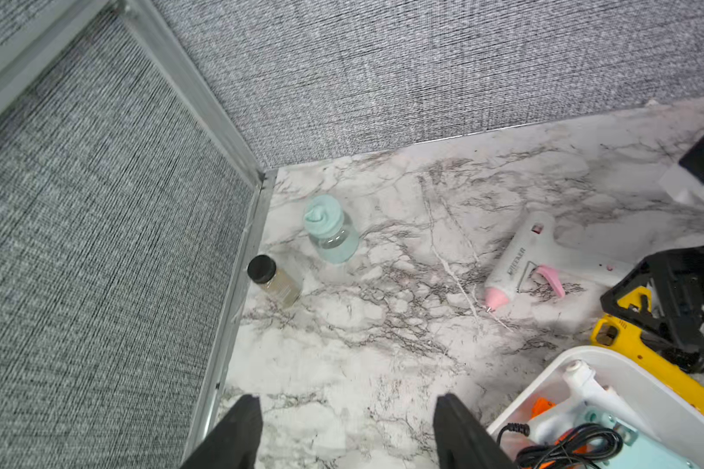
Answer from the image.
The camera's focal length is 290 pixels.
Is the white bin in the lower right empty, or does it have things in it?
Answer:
The white bin has things in it.
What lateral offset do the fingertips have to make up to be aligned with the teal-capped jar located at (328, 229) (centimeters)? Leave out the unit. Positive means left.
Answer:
1.9
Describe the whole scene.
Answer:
A marble-patterned surface is bordered by grey fabric-covered panels with metal-coloured edging. Two small containers stand near the left side, while a white glue-gun-like tool with pink parts lies on the right. At the lower right are a yellow and black object and a white bin holding a coiled black cable and other items, and two dark gripper fingers show at the bottom edge.
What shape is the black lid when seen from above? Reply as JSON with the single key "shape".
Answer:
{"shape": "round"}
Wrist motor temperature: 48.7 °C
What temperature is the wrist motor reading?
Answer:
48.7 °C
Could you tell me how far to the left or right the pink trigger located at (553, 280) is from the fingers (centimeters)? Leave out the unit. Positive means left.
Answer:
-28.6
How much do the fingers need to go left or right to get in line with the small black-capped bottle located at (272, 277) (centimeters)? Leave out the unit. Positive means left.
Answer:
10.5
